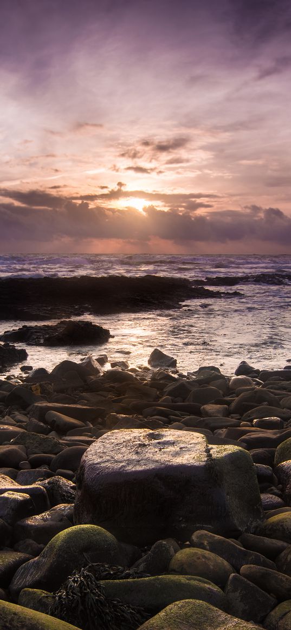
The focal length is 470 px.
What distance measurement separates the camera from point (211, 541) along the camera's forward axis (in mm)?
2477

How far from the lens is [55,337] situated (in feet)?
36.3

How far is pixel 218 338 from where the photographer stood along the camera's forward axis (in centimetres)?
1106

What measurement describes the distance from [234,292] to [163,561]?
22.7m

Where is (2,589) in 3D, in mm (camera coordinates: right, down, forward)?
(-707, 1357, 2336)

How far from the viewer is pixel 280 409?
17.9 ft

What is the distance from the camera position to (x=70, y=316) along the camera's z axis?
1667 centimetres

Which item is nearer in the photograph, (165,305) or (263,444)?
(263,444)

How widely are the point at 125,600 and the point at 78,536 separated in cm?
41

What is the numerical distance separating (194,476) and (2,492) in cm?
125

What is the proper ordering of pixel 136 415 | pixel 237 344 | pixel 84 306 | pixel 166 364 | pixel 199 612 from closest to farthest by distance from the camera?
pixel 199 612 < pixel 136 415 < pixel 166 364 < pixel 237 344 < pixel 84 306

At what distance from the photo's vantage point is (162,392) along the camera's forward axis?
6633mm

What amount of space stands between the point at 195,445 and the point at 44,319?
43.1 ft

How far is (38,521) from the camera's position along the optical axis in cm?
281

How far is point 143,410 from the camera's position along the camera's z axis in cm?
570

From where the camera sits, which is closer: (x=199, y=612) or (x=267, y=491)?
(x=199, y=612)

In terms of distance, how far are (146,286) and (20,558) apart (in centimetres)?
2365

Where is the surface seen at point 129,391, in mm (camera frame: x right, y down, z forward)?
(-214, 1039, 6434)

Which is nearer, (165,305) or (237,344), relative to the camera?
(237,344)

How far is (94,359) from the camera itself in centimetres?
838

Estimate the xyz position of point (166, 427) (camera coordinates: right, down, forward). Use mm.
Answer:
(216, 1181, 4957)

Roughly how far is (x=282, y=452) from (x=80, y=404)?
9.89 feet

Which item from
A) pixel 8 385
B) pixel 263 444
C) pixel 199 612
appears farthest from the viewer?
pixel 8 385
